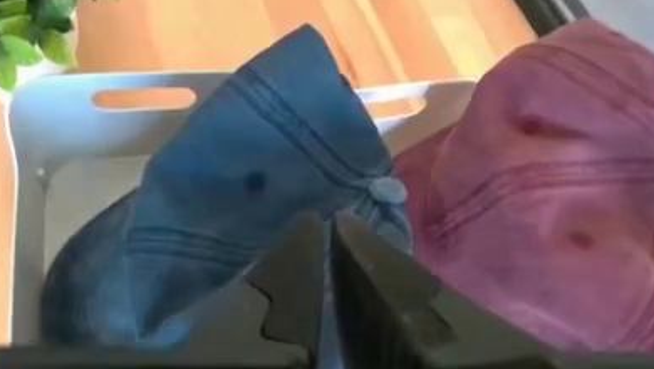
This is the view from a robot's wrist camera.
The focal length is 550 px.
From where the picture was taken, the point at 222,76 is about 30.1 cm away.
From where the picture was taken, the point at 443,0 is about 49.3 cm away.
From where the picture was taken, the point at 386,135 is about 34.5 cm away.
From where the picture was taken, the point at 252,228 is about 23.5 cm away.
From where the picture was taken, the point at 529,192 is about 24.4 cm away.
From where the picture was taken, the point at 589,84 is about 25.4 cm away.
